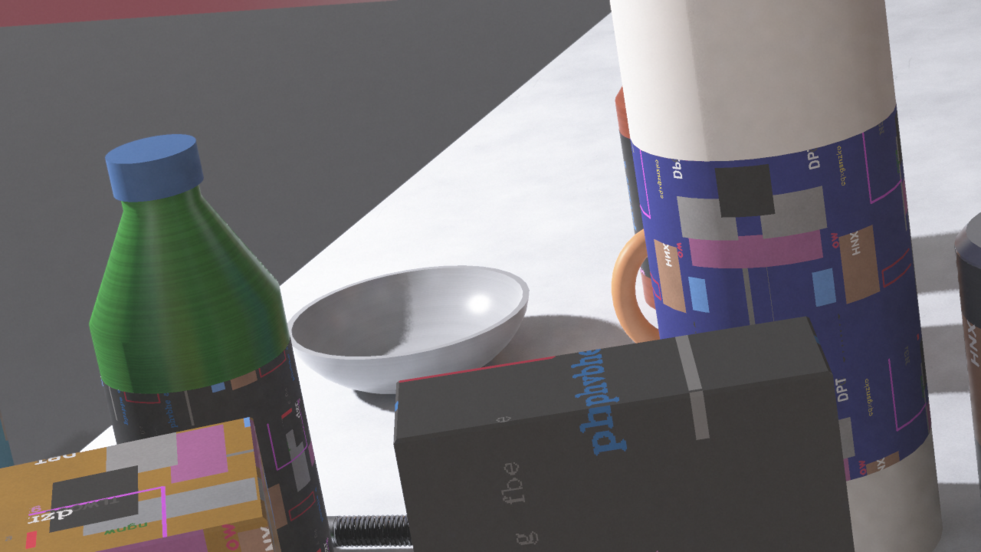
depth from camera for the point at (841, 345)
Give it in centimeters.
Answer:
77.5
Let me know the depth of the bottle at (200, 330). Give it in centimeters.
Answer:
77.0
Check if the bowl at (409, 325) is closer to camera than the point at (731, 31). Write 1 for yes and 0 for no.
Answer:
0
